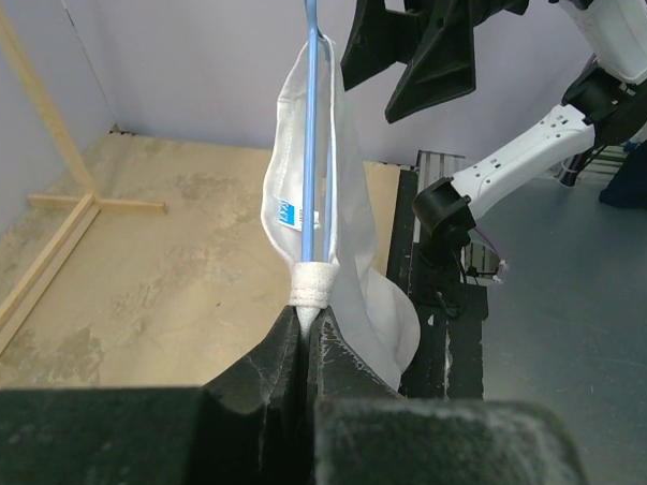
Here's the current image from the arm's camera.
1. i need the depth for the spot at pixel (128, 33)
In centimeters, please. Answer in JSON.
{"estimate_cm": 86.5}
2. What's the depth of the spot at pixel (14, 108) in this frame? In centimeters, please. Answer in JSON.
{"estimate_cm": 76.8}
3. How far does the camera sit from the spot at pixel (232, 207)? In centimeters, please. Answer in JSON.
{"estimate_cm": 81.2}
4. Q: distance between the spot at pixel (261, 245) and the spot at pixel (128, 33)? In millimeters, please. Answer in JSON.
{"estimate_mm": 539}
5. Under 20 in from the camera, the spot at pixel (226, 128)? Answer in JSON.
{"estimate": false}
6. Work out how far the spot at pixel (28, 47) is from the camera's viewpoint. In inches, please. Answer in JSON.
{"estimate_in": 31.2}
